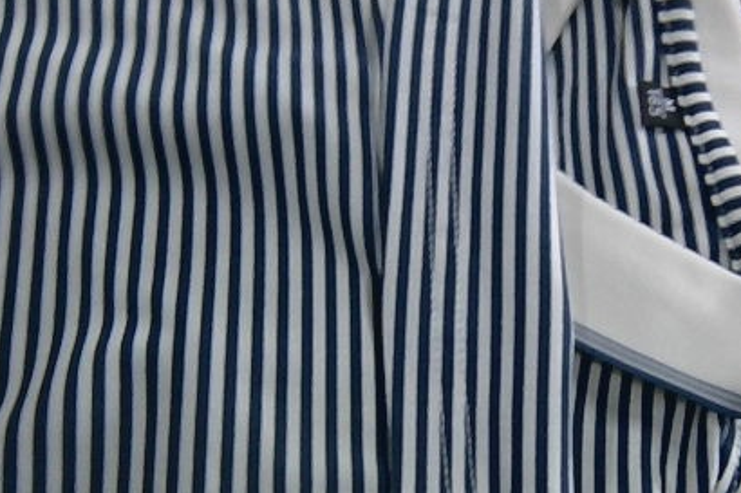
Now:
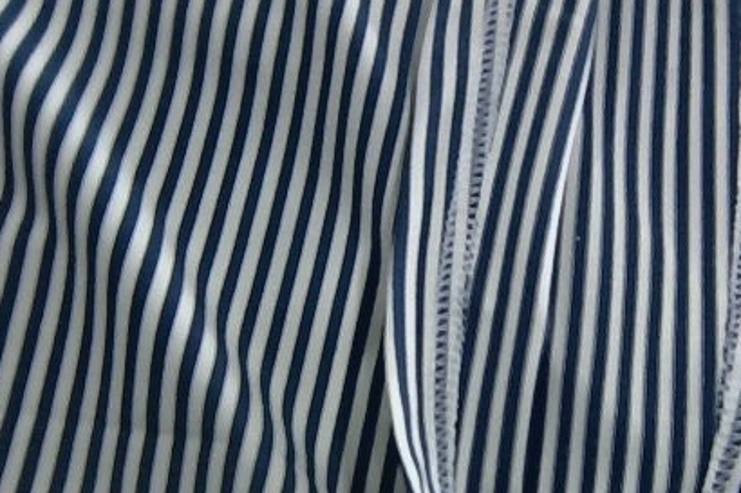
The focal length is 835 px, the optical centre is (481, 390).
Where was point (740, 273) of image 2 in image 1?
moved
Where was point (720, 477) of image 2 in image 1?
moved
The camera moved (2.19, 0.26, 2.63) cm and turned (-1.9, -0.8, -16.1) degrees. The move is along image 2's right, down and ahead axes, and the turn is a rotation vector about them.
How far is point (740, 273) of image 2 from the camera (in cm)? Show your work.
In image 1: it moved, so can't triangulate
Depth by eye ≈ 19.7 cm
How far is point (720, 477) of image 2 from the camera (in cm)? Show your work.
In image 1: it moved, so can't triangulate
Depth by eye ≈ 18.6 cm
